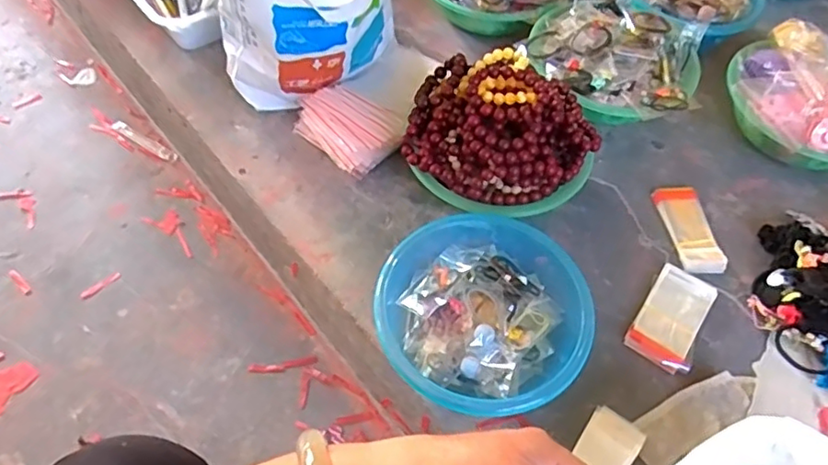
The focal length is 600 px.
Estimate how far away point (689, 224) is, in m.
0.766
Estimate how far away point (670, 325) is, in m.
0.688
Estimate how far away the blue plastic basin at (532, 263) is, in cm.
66.0
